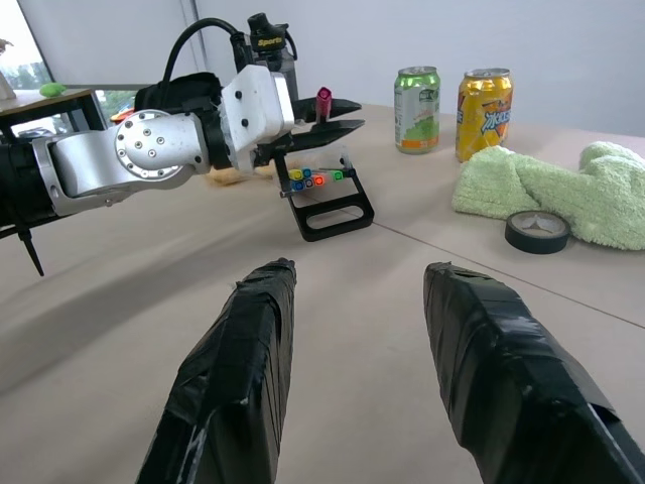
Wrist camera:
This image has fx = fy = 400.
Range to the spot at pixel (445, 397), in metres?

0.080 meters.

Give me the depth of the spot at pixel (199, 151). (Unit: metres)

0.316 meters.

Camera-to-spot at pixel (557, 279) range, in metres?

0.308 meters.

